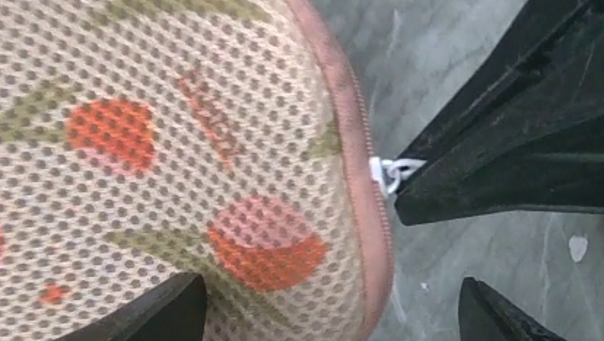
In this photo, does the laundry bag at column 32, row 142 lie less than 8cm from the point the shot was taken from? (Y/N)
Answer: N
distance camera the surface at column 579, row 318
Answer: Approximately 24.7cm
So is the surface at column 420, row 79 further from the camera than 20cm, would you say? (Y/N)
Answer: Y
how far away is the surface at column 600, row 334 from the camera in this shot
Answer: Approximately 24.8cm
How far is the laundry bag at column 32, row 142 to the surface at column 312, row 80?
Answer: Approximately 6.4cm
Checking: how far is the surface at column 113, row 271 from my camera right now?
Answer: Approximately 14.9cm
Tell me how far into the scene the surface at column 312, row 80 sits, measured from the camera.
Answer: Approximately 13.9cm
the depth at the surface at column 279, row 114?
Answer: Approximately 13.9cm
